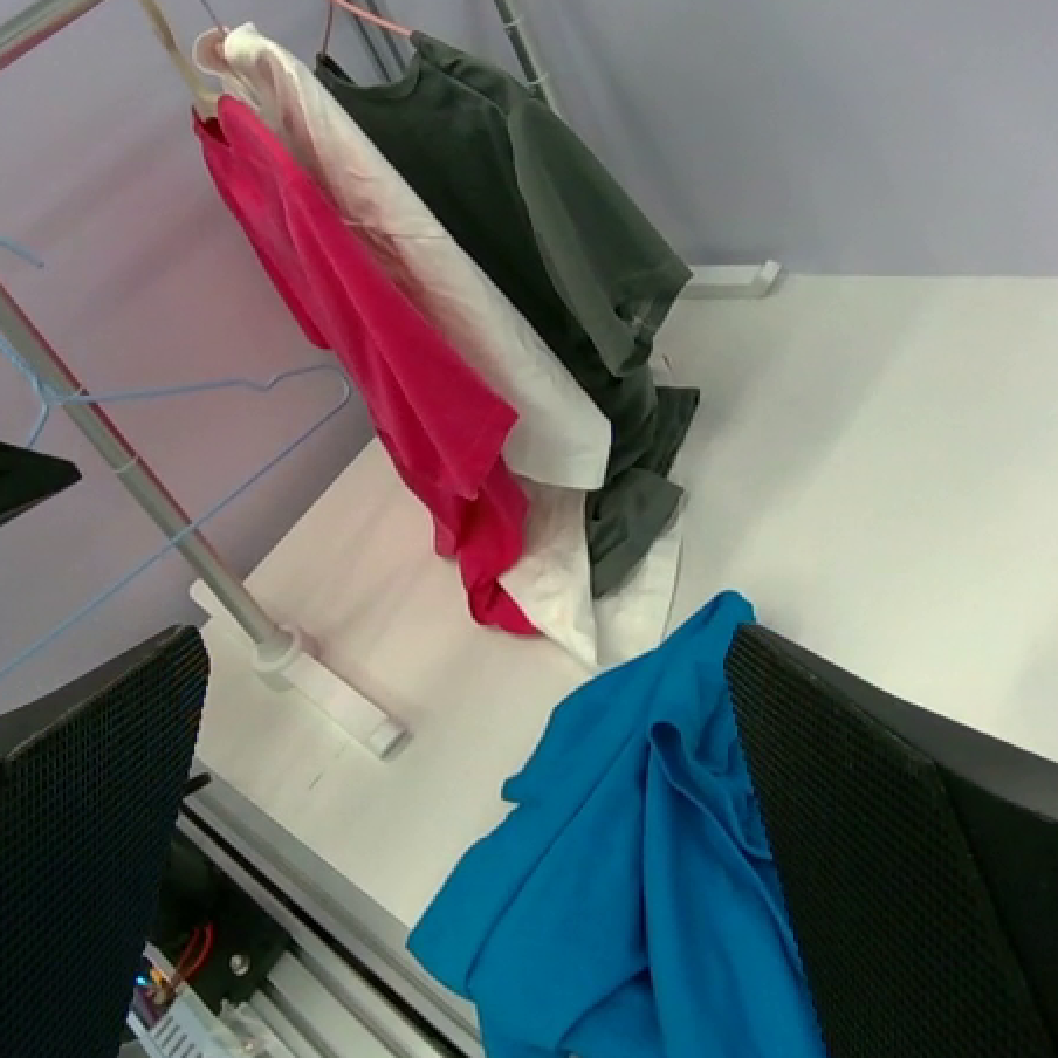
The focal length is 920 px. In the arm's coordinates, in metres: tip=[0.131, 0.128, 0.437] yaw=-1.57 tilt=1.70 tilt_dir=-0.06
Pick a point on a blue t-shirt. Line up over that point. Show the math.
Blue t-shirt: at (614, 932)
Where the gripper would land: below the picture
Error right in the picture ≈ -0.100 m
Error up in the picture ≈ 0.125 m
Picture right, in the arm's axes = (cos(yaw), sin(yaw)) = (cos(-1.57), sin(-1.57)) = (0.001, -1.000)
Picture up, in the arm's axes = (-sin(yaw), cos(yaw)) = (1.000, 0.001)
Move = error right × picture right + error up × picture up = -0.100 × (0.001, -1.000) + 0.125 × (1.000, 0.001) = (0.125, 0.100) m
New position = tip + move = (0.131, 0.128) + (0.125, 0.100) = (0.256, 0.228) m
Distance to move = √(0.125² + 0.100²) = 0.160 m
Lined up to begin with (within 0.02 m)? 0.160 ≥ 0.02, so no
